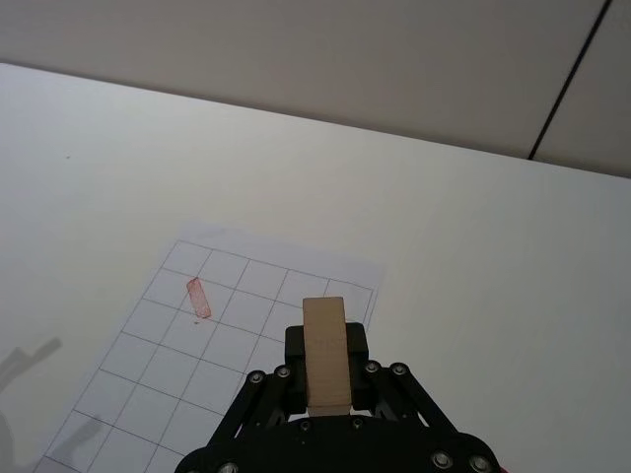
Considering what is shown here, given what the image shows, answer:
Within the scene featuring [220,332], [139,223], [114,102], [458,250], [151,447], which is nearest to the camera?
[151,447]

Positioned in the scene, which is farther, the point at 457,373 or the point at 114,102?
the point at 114,102

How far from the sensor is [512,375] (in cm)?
28.9

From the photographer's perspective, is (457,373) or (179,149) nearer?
(457,373)

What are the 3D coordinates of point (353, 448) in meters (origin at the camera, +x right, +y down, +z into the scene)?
(0.011, 0.058, 0.106)

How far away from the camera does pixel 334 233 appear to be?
1.214 feet

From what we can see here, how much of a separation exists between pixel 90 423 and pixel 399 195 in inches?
12.88

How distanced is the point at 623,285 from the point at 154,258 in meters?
0.41

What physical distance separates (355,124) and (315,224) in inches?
5.81

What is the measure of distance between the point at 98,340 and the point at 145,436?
0.310 feet

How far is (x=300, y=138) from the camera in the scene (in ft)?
1.45

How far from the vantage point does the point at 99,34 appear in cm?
48.2

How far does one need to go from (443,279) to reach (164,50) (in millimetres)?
413

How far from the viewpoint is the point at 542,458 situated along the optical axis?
0.847 ft

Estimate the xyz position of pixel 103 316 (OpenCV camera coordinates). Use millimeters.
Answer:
(-185, 70, 340)

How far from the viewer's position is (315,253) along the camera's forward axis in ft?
1.18

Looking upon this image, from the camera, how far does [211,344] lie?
319mm

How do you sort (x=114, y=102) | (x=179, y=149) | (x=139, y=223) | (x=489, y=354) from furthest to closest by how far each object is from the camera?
(x=114, y=102)
(x=179, y=149)
(x=139, y=223)
(x=489, y=354)

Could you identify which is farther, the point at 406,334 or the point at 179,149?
the point at 179,149

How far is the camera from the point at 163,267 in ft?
1.19

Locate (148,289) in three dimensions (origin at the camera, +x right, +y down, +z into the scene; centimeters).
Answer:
(-15.0, 4.8, 35.2)

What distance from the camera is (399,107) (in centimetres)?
41.2

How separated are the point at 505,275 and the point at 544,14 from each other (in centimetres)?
20.8
